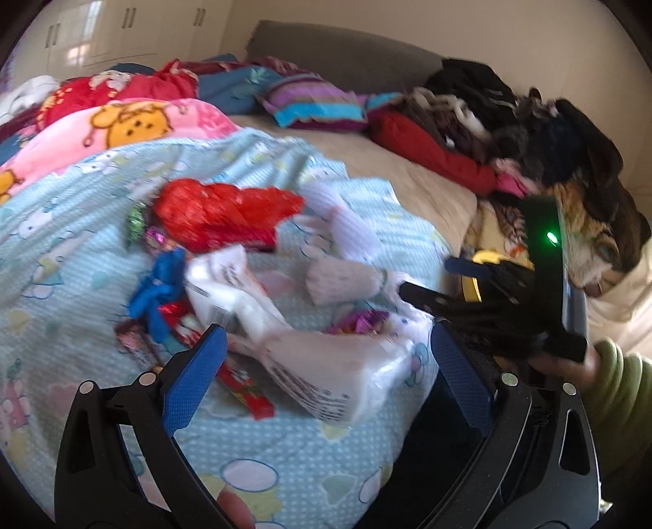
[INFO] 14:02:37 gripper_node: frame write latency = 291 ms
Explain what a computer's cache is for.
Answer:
A cache keeps often-used data close at hand so it can be fetched faster.
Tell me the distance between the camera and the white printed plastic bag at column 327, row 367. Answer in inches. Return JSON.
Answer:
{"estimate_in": 4.8}
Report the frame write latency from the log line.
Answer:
291 ms
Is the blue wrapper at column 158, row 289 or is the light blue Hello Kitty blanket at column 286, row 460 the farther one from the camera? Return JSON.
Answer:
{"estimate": "blue wrapper"}
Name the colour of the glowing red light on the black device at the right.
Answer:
It's green, not red.
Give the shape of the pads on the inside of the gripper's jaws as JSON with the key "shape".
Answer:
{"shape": "rectangular"}
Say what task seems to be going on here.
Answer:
Someone seems to be using hand-held grippers to tidy up wrappers and clothes on a bed.
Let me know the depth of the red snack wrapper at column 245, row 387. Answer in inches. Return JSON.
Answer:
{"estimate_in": 5.4}
